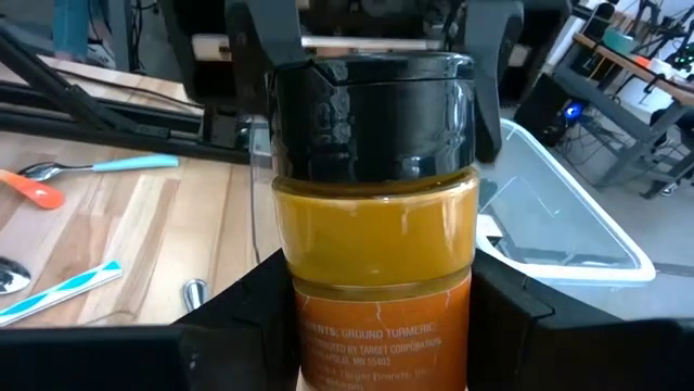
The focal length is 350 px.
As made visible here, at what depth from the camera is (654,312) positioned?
1870 millimetres

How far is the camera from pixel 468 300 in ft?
0.253

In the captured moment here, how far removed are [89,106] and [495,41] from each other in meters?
0.430

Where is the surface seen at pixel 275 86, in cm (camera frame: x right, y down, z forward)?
(-1.2, -1.9, 6.3)

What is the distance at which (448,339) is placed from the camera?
2.79 inches

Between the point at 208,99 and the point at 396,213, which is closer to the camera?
the point at 396,213

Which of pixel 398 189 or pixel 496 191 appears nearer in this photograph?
pixel 398 189

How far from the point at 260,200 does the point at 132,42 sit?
4.164 ft

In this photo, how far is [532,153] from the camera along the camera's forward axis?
43.8 centimetres

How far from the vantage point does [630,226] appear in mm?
2480

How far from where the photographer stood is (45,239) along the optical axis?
0.319 metres

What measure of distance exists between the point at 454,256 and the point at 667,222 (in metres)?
3.637

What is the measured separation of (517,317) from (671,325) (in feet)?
0.088

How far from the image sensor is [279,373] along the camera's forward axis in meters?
0.070

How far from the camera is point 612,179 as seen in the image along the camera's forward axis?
108.23 inches

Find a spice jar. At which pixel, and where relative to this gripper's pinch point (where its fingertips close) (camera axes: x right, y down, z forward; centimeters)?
(374, 206), offset (-0.5, -1.6, -4.7)

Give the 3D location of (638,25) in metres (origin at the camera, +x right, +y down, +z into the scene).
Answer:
(2.665, -1.513, 3.173)

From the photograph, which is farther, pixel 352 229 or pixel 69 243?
pixel 69 243
